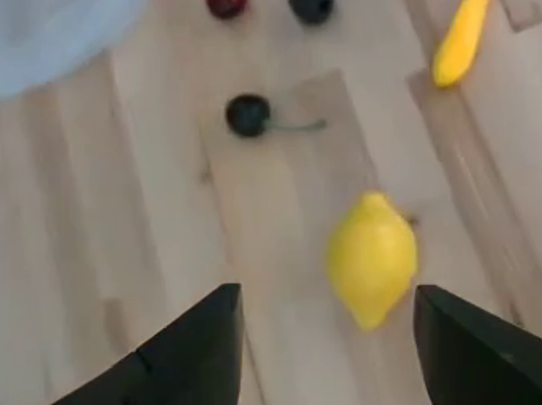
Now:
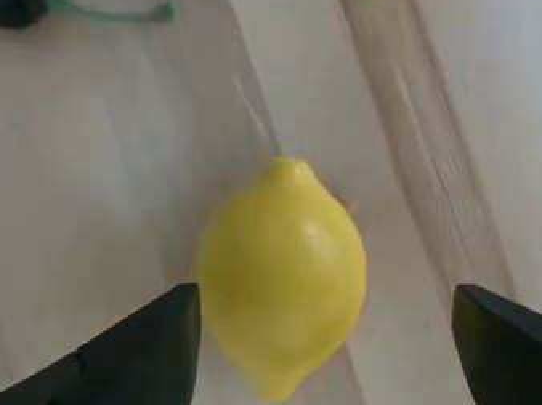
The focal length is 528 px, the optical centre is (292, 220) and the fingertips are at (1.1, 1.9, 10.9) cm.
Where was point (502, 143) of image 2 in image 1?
[533, 184]
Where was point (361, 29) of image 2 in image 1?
[432, 121]
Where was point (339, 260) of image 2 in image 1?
[396, 246]
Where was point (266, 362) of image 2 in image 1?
[362, 302]
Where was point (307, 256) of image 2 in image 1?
[375, 244]
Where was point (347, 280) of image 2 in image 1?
[400, 257]
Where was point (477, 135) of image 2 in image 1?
[513, 180]
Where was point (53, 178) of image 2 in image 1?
[267, 212]
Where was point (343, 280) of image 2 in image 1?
[398, 257]
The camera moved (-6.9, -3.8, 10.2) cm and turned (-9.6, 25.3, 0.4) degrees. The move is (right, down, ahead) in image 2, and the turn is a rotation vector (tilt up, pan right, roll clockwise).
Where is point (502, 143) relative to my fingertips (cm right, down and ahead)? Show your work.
In image 1: (533, 184)
Lens distortion: small
With the camera's turn undone = (533, 184) rotated by (9.6, -25.3, -0.4) degrees = (287, 99)
Shift in x = 287 - 502 = -215 px
Pixels from centre = 287 - 292 = -5 px
Depth = (focal length * move right - pixels from centre * move ahead) / shift = (528 * (-6.9) - (-5) * 10.2) / (-215) = (-3643.2 - (-51)) / (-215) = -3592.2 / (-215) = 16.7 cm
Right of the camera = (x - centre x) * depth / focal length = (502 - 292) * 16.7 / 528 = 6.6 cm
Down from the camera = (y - centre y) * depth / focal length = (143 - 220) * 16.7 / 528 = -2.4 cm
Offset = (right, down, depth) - fingertips = (6.6, -2.4, 16.7) - (1.1, 1.9, 10.9) = (5.5, -4.3, 5.8) cm
Would closing now pinch that exact spot? no
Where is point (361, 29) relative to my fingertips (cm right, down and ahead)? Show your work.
In image 1: (432, 121)
Lens distortion: small
With the camera's turn undone = (432, 121) rotated by (9.6, -25.3, -0.4) degrees = (194, 27)
Shift in x = 194 - 361 = -167 px
Pixels from centre = 194 - 292 = -98 px
Depth = (focal length * move right - pixels from centre * move ahead) / shift = (528 * (-6.9) - (-98) * 10.2) / (-167) = (-3643.2 - (-999.6)) / (-167) = -2643.6 / (-167) = 15.8 cm
Right of the camera = (x - centre x) * depth / focal length = (361 - 292) * 15.8 / 528 = 2.1 cm
Down from the camera = (y - centre y) * depth / focal length = (29 - 220) * 15.8 / 528 = -5.7 cm
Offset = (right, down, depth) - fingertips = (2.1, -5.7, 15.8) - (1.1, 1.9, 10.9) = (1.0, -7.6, 4.9) cm
Would closing now pinch that exact spot? no
